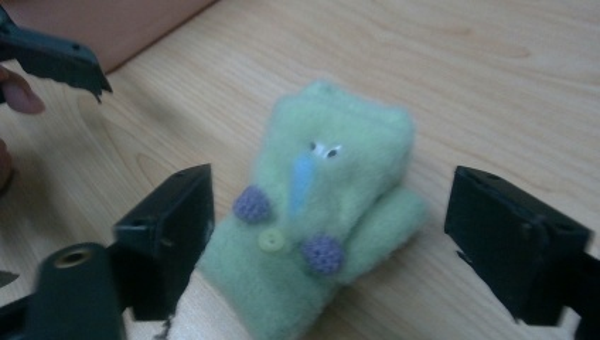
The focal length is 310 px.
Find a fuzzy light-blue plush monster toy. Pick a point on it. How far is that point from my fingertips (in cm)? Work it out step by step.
Where the fingertips would meet: pixel (323, 193), depth: about 11.2 cm
Fuzzy light-blue plush monster toy: pixel (326, 213), depth: about 12.3 cm
Ahead = object depth - fingertip depth = 12.3 - 11.2 = 1.1 cm
Right of the fingertips: about 0.2 cm
Down from the fingertips: about 0.9 cm
Distance = sqrt(ahead^2 + right^2 + down^2) = sqrt(1.1^2 + 0.2^2 + 0.9^2) = 1.4 cm
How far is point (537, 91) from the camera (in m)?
0.191
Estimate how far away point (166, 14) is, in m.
0.252
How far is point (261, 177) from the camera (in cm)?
13.8
